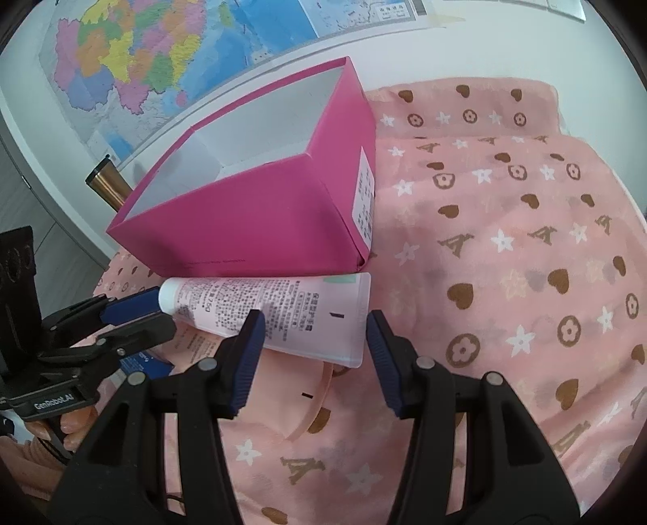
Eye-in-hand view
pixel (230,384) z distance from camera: 3 inches
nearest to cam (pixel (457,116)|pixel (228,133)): Pixel (457,116)
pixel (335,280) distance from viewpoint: 5 inches
